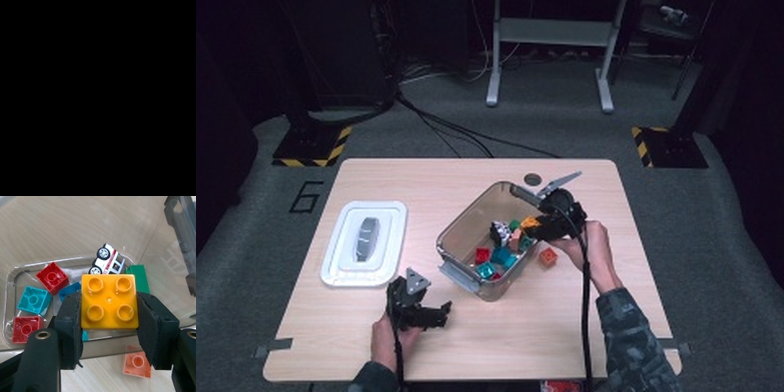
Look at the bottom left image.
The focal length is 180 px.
Query: camera to the orange brick located at (137, 363) distance pls
No need to be exact. Answer in a sentence.
Result: The estimated depth of the orange brick located at (137, 363) from the camera is 8 inches.
Query: Which is closer: the yellow brick located at (108, 301), the small white toy car located at (108, 258)? Answer in a sentence.
Result: Comparing the yellow brick located at (108, 301) and the small white toy car located at (108, 258), the smaller distance from the camera belongs to the yellow brick.
Query: depth of the teal brick located at (34, 299)
No need to be exact. Answer in a sentence.
Result: Relative to the camera, the teal brick located at (34, 299) sits at a depth of 9 inches.
